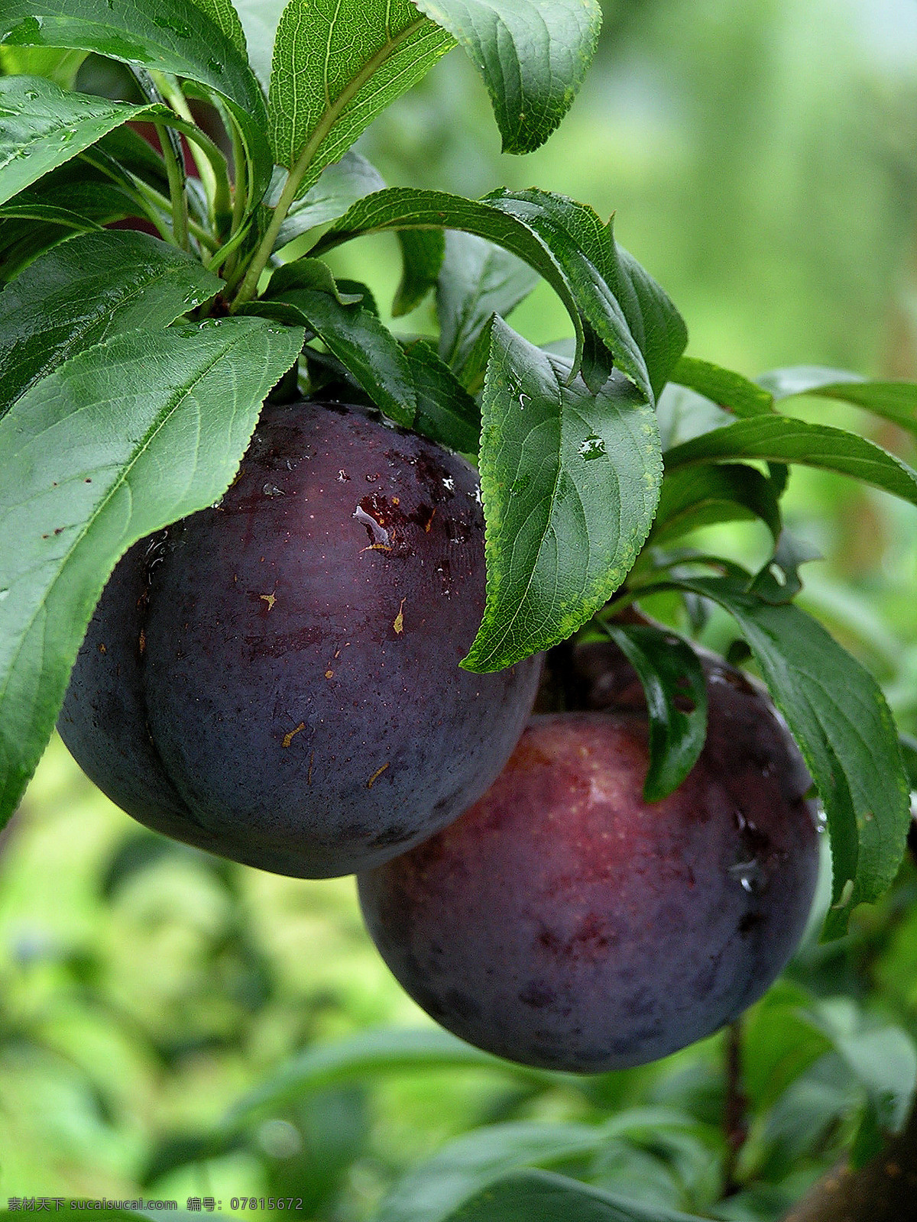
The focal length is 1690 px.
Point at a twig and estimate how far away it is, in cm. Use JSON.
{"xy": [733, 1109], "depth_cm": 36.7}
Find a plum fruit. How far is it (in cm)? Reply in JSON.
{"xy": [301, 655], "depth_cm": 20.4}
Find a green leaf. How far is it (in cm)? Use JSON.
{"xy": [556, 260], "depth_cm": 20.2}
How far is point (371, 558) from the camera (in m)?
0.21
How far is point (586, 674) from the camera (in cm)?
28.1
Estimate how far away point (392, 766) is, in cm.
21.1
